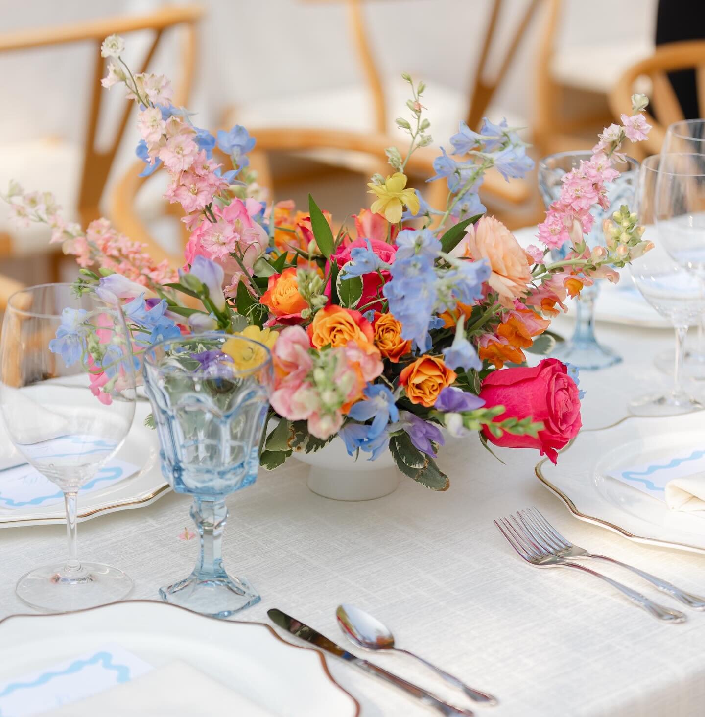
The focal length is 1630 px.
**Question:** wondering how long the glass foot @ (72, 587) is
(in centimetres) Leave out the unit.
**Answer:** 7.3

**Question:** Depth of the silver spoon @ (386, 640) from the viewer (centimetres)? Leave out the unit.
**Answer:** 95.7

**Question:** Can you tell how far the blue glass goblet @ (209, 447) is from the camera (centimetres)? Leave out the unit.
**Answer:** 94.4

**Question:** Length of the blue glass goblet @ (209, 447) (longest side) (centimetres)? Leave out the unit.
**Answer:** 16.3

